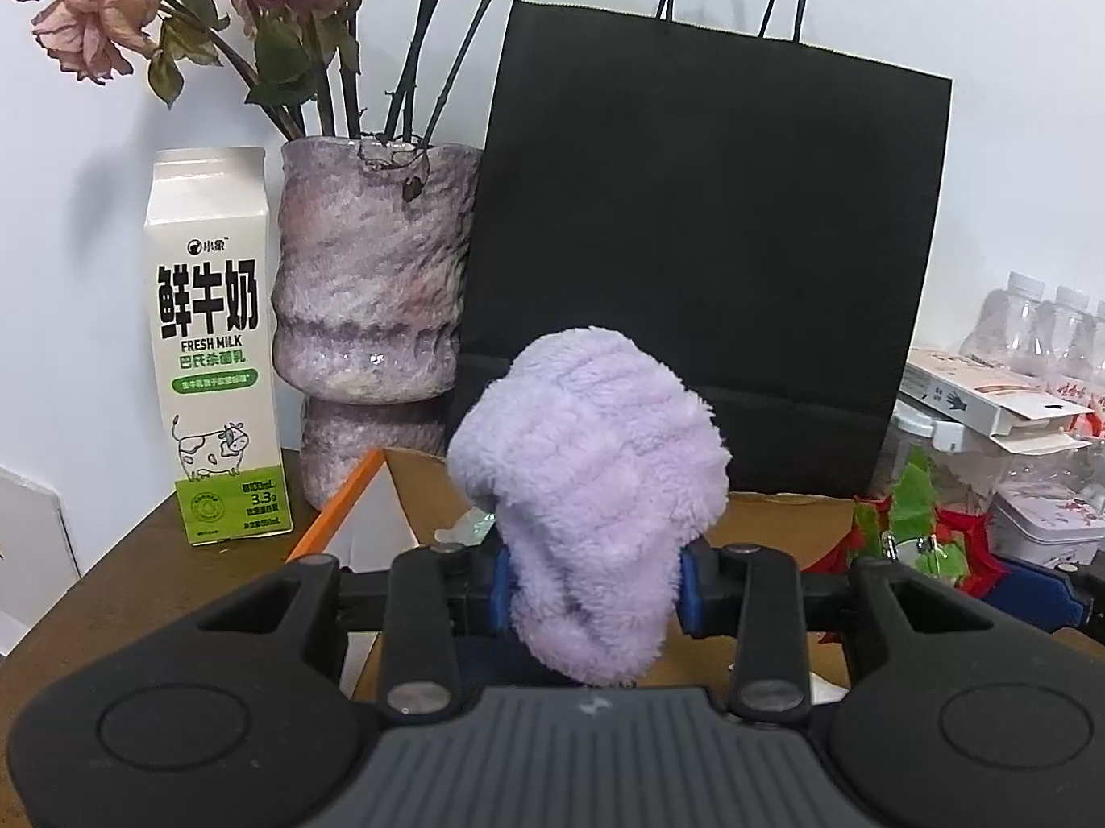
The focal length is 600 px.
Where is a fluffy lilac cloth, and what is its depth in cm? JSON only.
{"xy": [597, 464], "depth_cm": 11.3}
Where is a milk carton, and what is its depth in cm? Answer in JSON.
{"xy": [207, 209], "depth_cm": 25.9}
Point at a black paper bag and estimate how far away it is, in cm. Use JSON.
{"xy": [709, 195], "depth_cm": 29.9}
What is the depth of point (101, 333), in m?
0.439
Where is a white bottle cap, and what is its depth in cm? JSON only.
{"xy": [1018, 282], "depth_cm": 38.4}
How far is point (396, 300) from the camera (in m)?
0.305
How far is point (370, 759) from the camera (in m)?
0.048
